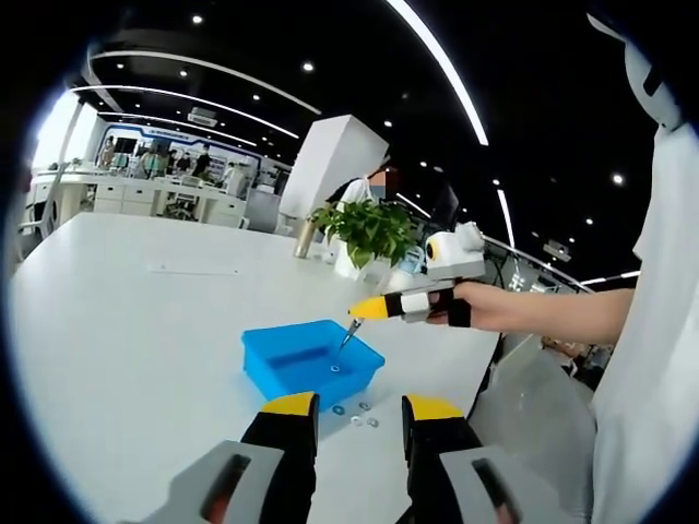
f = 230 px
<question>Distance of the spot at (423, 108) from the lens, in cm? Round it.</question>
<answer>226 cm</answer>
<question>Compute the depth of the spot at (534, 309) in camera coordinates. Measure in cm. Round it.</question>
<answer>23 cm</answer>
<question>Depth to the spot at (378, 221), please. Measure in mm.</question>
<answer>768 mm</answer>
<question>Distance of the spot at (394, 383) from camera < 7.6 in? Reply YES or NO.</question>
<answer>NO</answer>
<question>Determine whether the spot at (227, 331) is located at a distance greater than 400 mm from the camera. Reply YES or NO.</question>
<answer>NO</answer>
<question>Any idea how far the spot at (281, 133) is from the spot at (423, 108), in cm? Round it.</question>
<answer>339 cm</answer>
